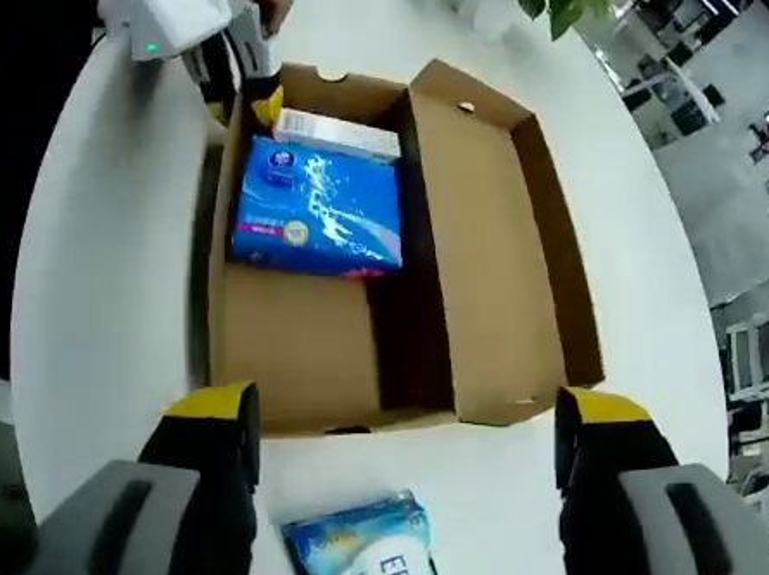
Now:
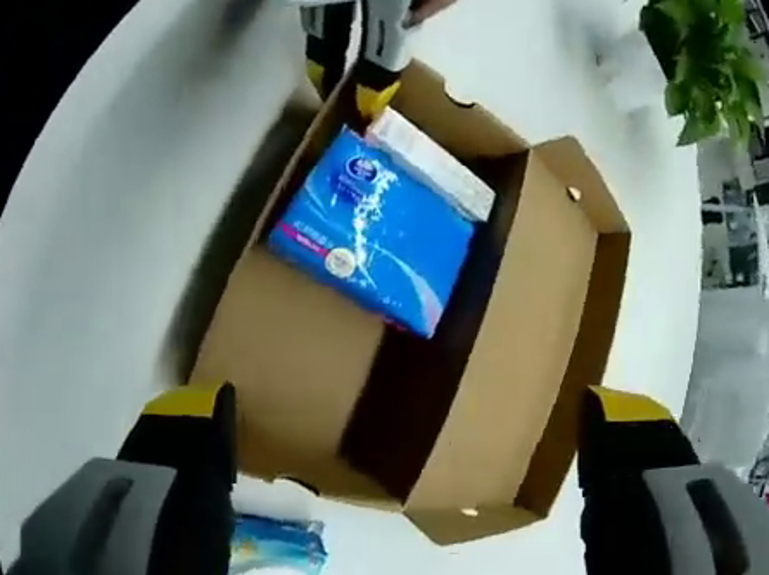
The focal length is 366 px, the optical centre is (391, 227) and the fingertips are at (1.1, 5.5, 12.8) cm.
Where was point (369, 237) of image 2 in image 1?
[311, 205]
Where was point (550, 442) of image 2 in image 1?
[566, 316]
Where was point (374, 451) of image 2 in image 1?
[408, 388]
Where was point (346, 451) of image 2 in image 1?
[386, 397]
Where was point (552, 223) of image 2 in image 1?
[457, 137]
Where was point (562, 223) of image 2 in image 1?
[467, 134]
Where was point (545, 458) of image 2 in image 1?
[573, 331]
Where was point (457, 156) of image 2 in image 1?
[353, 120]
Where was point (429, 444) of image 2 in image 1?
[446, 354]
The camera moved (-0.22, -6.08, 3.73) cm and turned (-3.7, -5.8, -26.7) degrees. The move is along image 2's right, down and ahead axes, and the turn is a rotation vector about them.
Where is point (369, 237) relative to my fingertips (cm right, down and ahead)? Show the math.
Match in image 1: (311, 205)
Lens distortion: small
Corrected for the turn = (311, 205) rotated by (3.7, 5.8, 26.7) degrees = (371, 157)
Parallax in y = 157 - 237 = -80 px
Pixels from centre = 157 - 227 = -70 px
Depth = (focal length × move down - pixels from centre × move ahead) / parallax = (366 × (-6.08) - (-70) × 3.73) / (-80) = (-2225.28 - (-261.1)) / (-80) = -1964.18 / (-80) = 24.6 cm
Right of the camera = (x - centre x) × depth / focal length = (369 - 391) × 24.6 / 366 = -1.5 cm
Down from the camera = (y - centre y) × depth / focal length = (237 - 227) × 24.6 / 366 = 0.7 cm
Offset = (right, down, depth) - fingertips = (-1.5, 0.7, 24.6) - (1.1, 5.5, 12.8) = (-2.6, -4.8, 11.8) cm
If I closed now, would that point be between the fingertips? no
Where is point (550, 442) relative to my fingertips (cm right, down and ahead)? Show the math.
Match in image 1: (566, 316)
Lens distortion: too large to triangulate
Estimated depth ≈ 27.6 cm
Right of the camera ≈ 14.9 cm
Down from the camera ≈ 20.2 cm
Offset = (right, down, depth) - fingertips = (14.9, 20.2, 27.6) - (1.1, 5.5, 12.8) = (13.8, 14.7, 14.8) cm
If I closed now, would that point be between the fingertips? no
